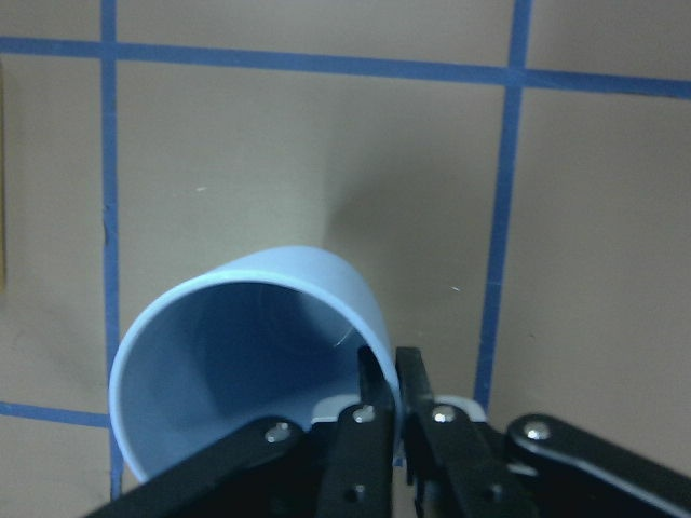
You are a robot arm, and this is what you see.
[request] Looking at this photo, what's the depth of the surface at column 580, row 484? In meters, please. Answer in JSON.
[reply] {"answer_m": 0.098}
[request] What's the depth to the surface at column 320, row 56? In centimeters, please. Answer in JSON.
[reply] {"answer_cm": 29.0}
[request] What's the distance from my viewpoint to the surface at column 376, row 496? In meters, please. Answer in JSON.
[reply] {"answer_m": 0.085}
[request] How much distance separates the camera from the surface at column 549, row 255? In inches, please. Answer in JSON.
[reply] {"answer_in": 11.7}
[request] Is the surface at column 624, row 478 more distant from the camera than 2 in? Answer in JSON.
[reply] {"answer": true}
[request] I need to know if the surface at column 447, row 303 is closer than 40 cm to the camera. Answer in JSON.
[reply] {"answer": true}
